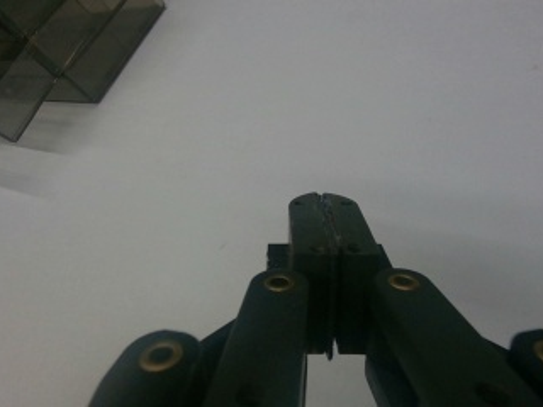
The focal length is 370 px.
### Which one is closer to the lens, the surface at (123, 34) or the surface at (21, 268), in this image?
The surface at (21, 268).

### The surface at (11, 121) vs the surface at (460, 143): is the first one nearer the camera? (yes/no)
No.

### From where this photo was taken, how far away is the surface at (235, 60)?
28.7 cm.

